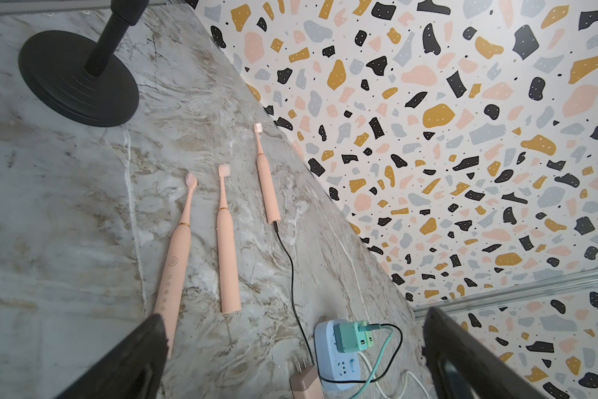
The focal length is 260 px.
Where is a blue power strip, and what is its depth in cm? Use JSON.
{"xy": [339, 366], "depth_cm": 42.4}
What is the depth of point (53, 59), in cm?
27.9
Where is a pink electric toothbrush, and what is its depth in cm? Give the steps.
Pixel: (225, 229)
Edge pixels: (219, 165), (231, 312)
Apparent span = √((231 − 219)² + (312 − 165)²) = 147 px
True span ≈ 20.1 cm
Distance from the camera = focal length × true span ÷ apparent span = 260 × 20.1 ÷ 147 = 35.6 cm
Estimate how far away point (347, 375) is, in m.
0.432
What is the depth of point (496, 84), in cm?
54.3
